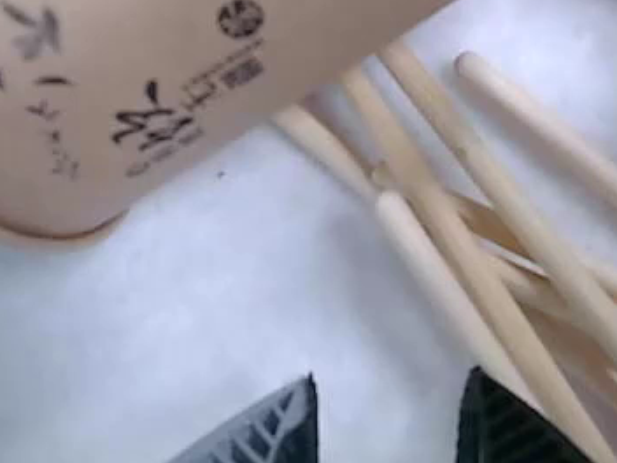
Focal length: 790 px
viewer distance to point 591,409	12.4 centimetres
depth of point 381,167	13.8 centimetres
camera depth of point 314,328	13.9 centimetres
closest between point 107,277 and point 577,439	Point 577,439
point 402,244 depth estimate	13.4 centimetres
